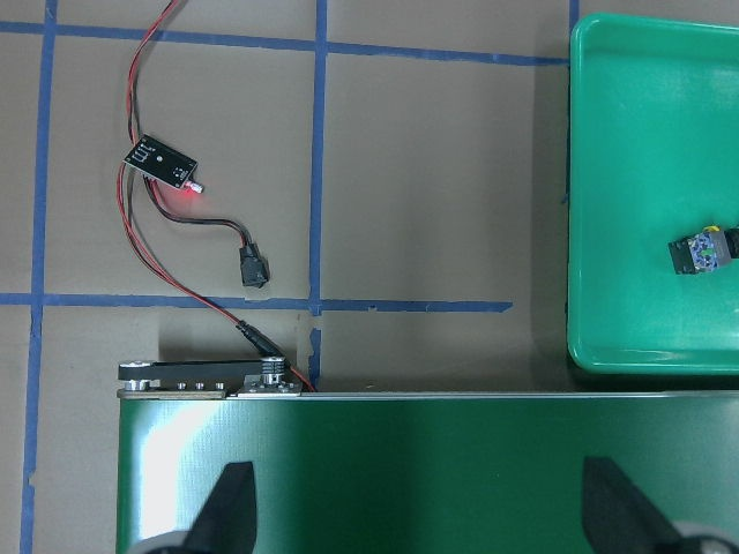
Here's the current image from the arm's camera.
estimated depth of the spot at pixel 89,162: 472 mm
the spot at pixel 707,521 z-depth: 438 mm
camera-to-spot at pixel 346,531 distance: 409 mm
